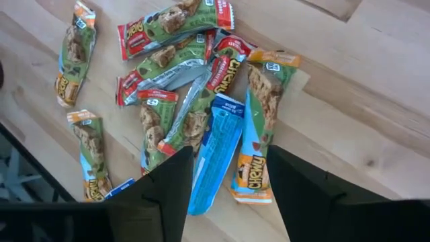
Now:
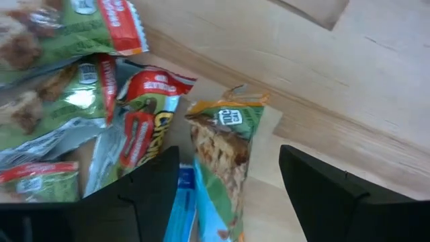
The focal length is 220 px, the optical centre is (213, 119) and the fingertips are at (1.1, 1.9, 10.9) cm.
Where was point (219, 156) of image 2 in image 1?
[262, 87]
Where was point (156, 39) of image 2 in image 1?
[239, 25]
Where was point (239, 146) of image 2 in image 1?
[275, 83]
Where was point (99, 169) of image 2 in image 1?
[190, 98]
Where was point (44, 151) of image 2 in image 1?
[165, 83]
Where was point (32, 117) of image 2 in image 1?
[169, 57]
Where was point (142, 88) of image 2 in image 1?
[226, 44]
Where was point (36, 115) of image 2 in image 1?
[171, 56]
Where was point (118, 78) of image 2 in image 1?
[215, 40]
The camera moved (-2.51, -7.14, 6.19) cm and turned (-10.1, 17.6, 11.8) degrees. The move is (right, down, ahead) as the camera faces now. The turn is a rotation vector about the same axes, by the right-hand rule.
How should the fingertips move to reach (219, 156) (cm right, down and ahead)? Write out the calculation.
In image 1: (262, 87)
Lens distortion: small
With the camera's turn undone = (262, 87) rotated by (10.1, -17.6, -11.8) degrees = (183, 44)
Shift in y = 44 − 156 = -112 px
Pixels from centre = 44 − 119 = -75 px
Depth = (focal length × move down − pixels from centre × move ahead) / shift = (220 × (-7.14) − (-75) × 6.19) / (-112) = (-1570.8 − (-464.25)) / (-112) = -1106.55 / (-112) = 9.9 cm
Right of the camera = (x − centre x) × depth / focal length = (219 − 213) × 9.9 / 220 = 0.3 cm
Down from the camera = (y − centre y) × depth / focal length = (156 − 119) × 9.9 / 220 = 1.7 cm
From the fingertips = (right, down, depth) − fingertips = (0.3, 1.7, 9.9) − (1.1, 1.9, 10.9) = (-0.8, -0.2, -1.0) cm
Between the fingers? yes
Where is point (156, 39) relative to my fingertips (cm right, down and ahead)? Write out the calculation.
In image 1: (239, 25)
Lens distortion: small
With the camera's turn undone = (239, 25) rotated by (10.1, -17.6, -11.8) degrees = (143, -25)
Shift in y = -25 − 39 = -64 px
Pixels from centre = -25 − 119 = -144 px
Depth = (focal length × move down − pixels from centre × move ahead) / shift = (220 × (-7.14) − (-144) × 6.19) / (-64) = (-1570.8 − (-891.36)) / (-64) = -679.44 / (-64) = 10.6 cm
Right of the camera = (x − centre x) × depth / focal length = (156 − 213) × 10.6 / 220 = -2.7 cm
Down from the camera = (y − centre y) × depth / focal length = (39 − 119) × 10.6 / 220 = -3.9 cm
From the fingertips = (right, down, depth) − fingertips = (-2.7, -3.9, 10.6) − (1.1, 1.9, 10.9) = (-3.8, -5.8, -0.3) cm
Between the fingers? no
